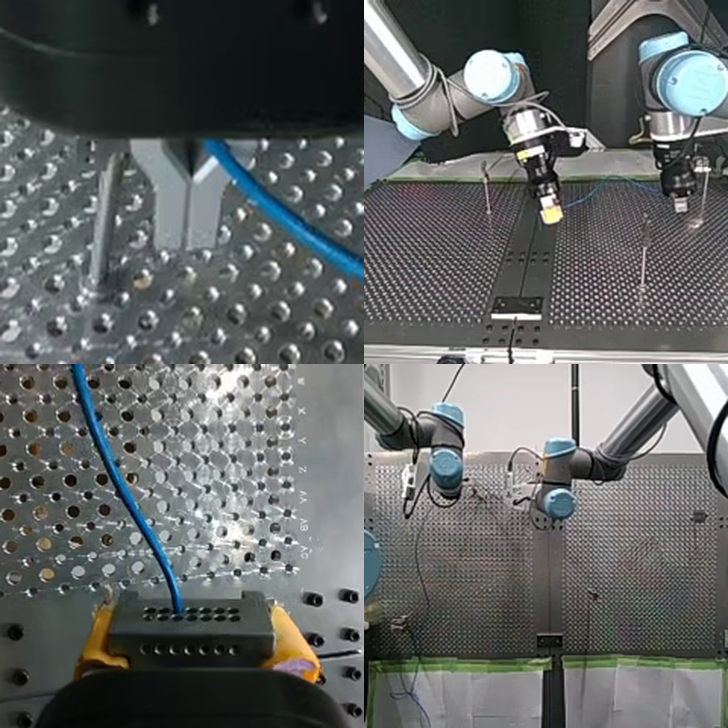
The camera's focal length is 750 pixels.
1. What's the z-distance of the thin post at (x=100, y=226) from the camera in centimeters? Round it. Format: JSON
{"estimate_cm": 29}
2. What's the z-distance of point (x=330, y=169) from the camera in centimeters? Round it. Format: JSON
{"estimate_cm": 39}
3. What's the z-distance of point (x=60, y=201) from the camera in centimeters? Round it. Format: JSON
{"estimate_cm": 35}
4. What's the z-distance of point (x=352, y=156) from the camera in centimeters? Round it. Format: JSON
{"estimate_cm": 39}
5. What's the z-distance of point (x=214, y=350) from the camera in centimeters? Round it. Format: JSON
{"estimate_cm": 33}
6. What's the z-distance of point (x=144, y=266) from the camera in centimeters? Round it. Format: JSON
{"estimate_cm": 34}
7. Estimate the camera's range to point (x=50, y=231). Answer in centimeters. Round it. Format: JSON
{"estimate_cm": 34}
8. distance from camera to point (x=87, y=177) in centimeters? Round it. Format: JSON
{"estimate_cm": 36}
